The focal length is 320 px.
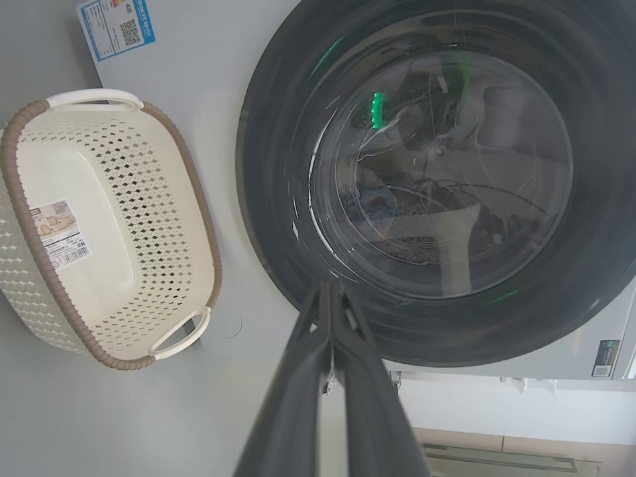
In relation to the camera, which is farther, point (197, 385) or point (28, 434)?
point (197, 385)

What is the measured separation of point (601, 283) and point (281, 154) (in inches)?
14.93

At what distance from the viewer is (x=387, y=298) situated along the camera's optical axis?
44.0cm

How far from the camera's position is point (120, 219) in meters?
0.466

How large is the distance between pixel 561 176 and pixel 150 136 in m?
0.483

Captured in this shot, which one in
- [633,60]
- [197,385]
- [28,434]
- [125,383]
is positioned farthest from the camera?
[197,385]

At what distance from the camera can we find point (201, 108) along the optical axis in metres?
0.397

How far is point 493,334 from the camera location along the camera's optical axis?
1.288 feet

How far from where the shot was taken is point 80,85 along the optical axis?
0.422m

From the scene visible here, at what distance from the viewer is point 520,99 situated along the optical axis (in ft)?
1.112

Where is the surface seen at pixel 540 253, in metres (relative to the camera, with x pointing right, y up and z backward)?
(0.265, -0.018, -0.373)

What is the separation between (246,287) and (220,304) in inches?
2.56

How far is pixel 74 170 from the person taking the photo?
16.80 inches

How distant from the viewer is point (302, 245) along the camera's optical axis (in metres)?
0.423

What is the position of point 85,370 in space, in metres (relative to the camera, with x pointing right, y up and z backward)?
(-0.320, -0.182, -0.432)

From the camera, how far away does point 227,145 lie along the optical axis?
409 millimetres

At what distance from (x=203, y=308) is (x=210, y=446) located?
41.8 cm

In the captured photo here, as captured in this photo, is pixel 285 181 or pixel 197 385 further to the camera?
pixel 197 385

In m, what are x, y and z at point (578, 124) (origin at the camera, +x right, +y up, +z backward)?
(0.263, 0.116, -0.318)

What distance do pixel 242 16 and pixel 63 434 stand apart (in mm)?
546

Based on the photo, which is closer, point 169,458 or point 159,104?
point 159,104

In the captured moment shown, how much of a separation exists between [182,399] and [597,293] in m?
0.670

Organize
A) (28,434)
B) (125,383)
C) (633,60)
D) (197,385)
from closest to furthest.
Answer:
1. (633,60)
2. (28,434)
3. (125,383)
4. (197,385)
